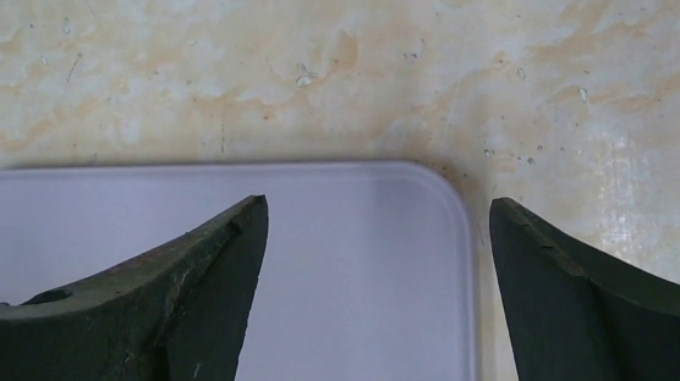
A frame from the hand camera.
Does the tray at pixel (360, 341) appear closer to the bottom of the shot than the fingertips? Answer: yes
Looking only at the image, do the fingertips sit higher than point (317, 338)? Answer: yes
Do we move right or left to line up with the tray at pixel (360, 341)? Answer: left
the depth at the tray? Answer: 24 centimetres
